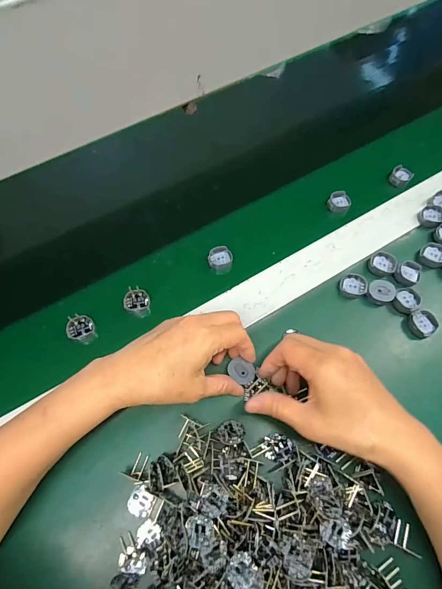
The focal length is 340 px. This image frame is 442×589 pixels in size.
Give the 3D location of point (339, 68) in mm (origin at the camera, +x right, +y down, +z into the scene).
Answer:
(303, -577, 865)

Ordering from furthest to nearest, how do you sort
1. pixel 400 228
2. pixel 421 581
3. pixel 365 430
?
pixel 400 228, pixel 421 581, pixel 365 430

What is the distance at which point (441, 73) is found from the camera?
1047 millimetres

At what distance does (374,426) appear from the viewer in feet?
0.865

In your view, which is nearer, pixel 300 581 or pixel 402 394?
pixel 300 581

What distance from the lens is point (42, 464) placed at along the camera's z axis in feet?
0.909

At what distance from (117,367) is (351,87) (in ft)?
3.155

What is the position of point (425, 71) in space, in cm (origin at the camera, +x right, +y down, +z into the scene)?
(61.8, -67.6, 102.5)

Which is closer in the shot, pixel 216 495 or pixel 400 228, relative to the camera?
pixel 216 495

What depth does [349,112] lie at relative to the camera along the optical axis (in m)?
0.931

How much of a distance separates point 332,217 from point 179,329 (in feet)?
0.930

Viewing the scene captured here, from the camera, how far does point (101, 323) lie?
1.293 feet

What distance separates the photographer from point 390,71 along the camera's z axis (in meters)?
0.964

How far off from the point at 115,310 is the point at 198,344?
14.8 cm

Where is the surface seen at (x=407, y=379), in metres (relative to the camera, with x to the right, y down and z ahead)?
(0.199, 0.091, 0.369)

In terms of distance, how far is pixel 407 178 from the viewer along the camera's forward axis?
18.10 inches

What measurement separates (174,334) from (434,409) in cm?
27.4

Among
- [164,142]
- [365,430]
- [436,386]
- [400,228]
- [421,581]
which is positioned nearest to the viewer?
[365,430]

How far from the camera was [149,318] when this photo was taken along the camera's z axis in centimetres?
41.1

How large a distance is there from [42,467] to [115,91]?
0.281 m

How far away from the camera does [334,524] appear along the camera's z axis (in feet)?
0.965

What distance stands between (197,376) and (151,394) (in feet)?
0.140

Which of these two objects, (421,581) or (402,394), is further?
(402,394)
